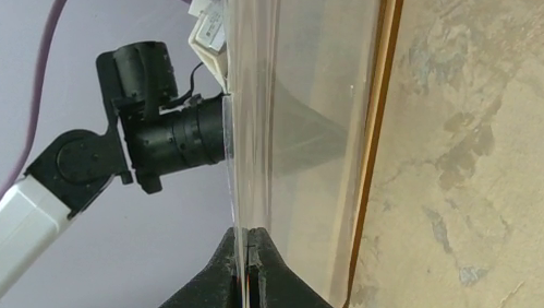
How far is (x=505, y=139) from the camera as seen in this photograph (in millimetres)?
271

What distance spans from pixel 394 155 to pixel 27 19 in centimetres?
41.6

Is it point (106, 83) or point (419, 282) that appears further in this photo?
point (106, 83)

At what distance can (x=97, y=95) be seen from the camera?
0.564m

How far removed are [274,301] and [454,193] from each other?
0.254 meters

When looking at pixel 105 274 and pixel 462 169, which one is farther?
pixel 105 274

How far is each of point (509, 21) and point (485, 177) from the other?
3.46 inches

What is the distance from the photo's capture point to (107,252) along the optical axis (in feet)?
2.123

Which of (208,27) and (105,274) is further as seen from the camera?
(105,274)

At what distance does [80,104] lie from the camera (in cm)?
56.2

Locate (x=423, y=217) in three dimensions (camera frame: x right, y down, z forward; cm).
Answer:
(10.9, 4.6, 34.4)

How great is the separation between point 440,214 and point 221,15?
223mm

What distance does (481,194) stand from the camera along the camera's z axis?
0.942 feet

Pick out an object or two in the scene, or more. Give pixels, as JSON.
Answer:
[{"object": "thin pane", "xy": [261, 82]}]

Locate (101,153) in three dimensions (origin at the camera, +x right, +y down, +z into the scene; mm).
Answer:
(-147, 0, 404)

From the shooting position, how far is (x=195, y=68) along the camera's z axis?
22.80 inches

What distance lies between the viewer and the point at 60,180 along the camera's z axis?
1.302 ft

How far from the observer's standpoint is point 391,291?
381mm
